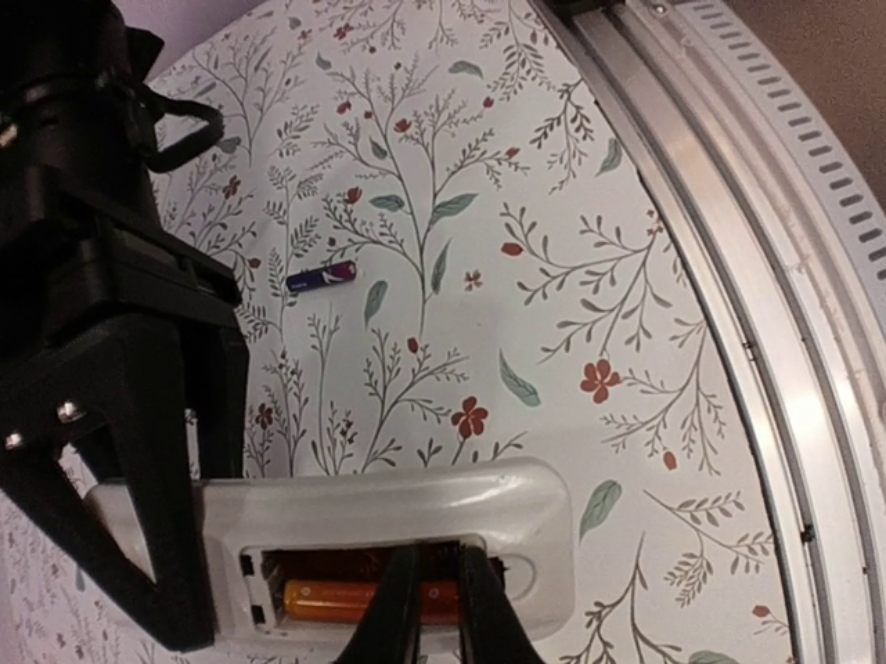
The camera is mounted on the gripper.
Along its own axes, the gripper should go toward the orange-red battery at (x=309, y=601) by 3 cm left and 1 cm down.
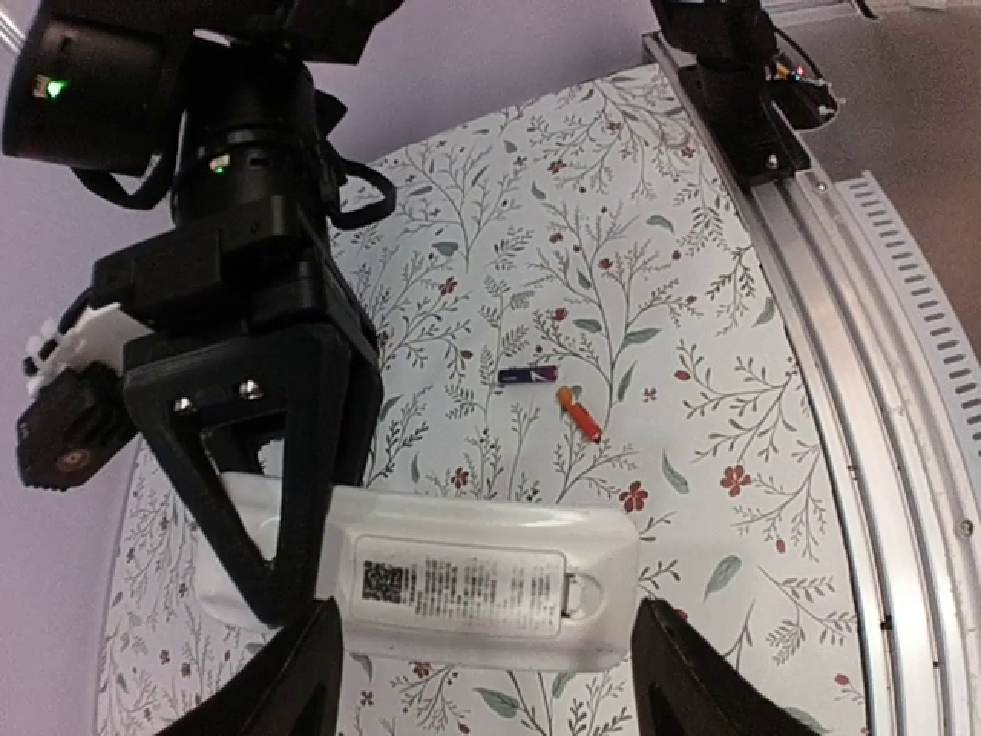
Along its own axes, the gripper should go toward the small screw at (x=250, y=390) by 6 cm left and 3 cm up.
